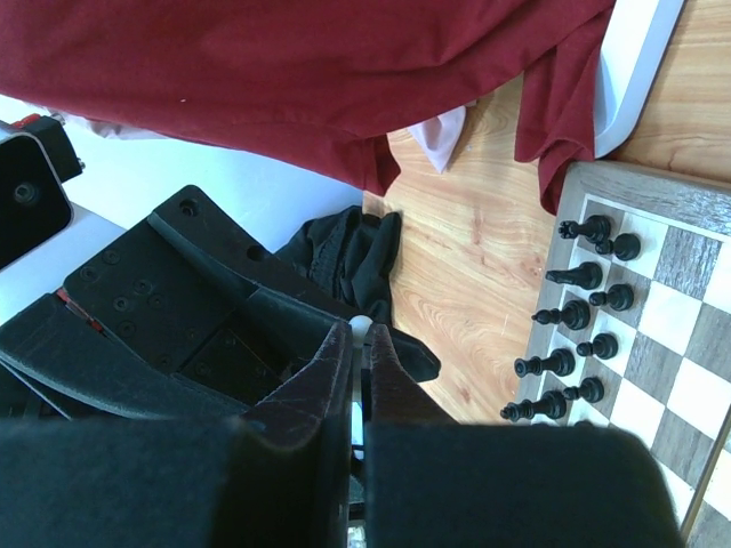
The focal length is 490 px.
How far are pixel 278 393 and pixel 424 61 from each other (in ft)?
1.085

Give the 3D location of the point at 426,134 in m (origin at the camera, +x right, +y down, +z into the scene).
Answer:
(0.063, -0.144, 0.503)

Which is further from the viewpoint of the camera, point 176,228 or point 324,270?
point 324,270

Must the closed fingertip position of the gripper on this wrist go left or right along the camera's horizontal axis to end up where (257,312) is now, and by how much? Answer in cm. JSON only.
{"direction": "left", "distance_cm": 4.0}

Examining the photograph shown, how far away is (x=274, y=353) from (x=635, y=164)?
0.235 metres

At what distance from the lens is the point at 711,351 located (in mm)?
230

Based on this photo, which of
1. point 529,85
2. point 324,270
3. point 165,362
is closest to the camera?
point 165,362

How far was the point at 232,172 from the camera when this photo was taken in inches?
28.51

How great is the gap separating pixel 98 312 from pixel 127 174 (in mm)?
580

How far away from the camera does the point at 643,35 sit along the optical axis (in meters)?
0.263

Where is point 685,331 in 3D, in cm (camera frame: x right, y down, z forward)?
(16.3, 2.9, 24.3)

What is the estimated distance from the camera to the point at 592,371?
0.998 feet

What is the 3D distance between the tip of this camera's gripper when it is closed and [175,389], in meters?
0.059

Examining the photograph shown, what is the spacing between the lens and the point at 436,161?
1.657 feet

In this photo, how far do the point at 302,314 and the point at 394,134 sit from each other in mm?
517

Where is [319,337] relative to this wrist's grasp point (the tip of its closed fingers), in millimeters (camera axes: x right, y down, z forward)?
(-16, 4, 27)

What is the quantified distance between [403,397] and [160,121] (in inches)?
13.22

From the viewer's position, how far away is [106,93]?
34.1cm

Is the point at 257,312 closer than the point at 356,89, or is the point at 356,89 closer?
the point at 257,312

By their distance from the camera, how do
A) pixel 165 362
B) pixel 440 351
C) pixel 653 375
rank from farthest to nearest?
pixel 440 351, pixel 653 375, pixel 165 362

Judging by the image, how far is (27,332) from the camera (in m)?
0.153

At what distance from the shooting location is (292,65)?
14.17 inches

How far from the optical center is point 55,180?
0.603ft

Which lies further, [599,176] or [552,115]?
[552,115]

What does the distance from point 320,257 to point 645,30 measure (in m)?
0.520

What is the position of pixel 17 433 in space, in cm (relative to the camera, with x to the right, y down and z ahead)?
(-2.3, 1.1, 3.4)

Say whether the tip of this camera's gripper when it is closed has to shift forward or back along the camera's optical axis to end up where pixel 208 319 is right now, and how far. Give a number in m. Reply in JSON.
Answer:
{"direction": "forward", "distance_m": 0.045}
